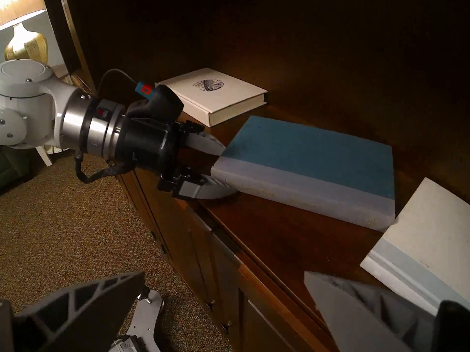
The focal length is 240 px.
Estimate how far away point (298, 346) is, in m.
0.251
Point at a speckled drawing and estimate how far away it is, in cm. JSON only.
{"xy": [209, 84], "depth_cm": 53.7}
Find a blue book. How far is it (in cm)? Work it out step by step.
Position in the image: (331, 173)
Opposite edges: (229, 144), (394, 191)
Apparent span = √((394 - 229)² + (191 - 144)²) = 172 px
Actual span ≈ 23.7 cm
Depth = focal length × actual span / apparent span = 240 × 23.7 / 172 = 33.1 cm
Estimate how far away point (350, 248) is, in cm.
27.1
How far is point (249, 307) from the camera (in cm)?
32.9
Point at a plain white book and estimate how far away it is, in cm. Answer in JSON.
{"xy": [442, 251], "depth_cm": 23.4}
